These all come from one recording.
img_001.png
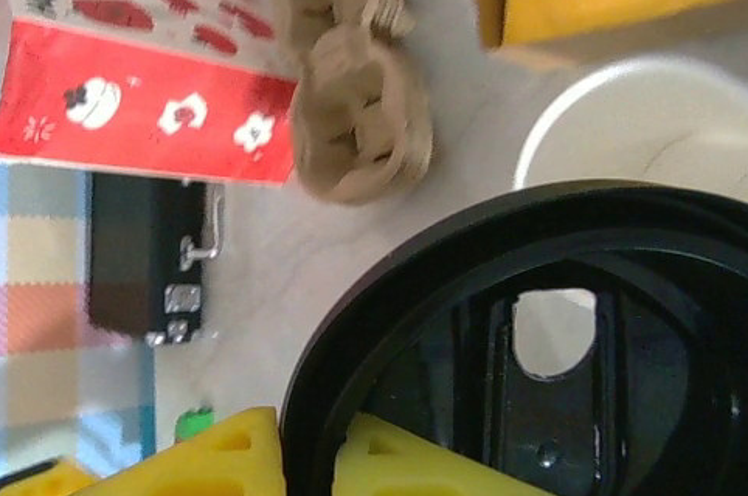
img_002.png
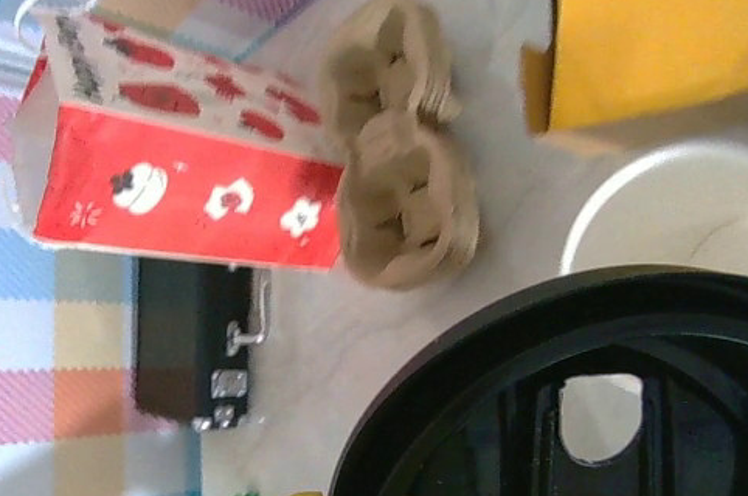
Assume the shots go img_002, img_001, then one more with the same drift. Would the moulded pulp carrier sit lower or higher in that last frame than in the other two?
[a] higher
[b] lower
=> [a] higher
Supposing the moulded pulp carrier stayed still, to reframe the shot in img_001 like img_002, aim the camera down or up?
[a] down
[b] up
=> [b] up
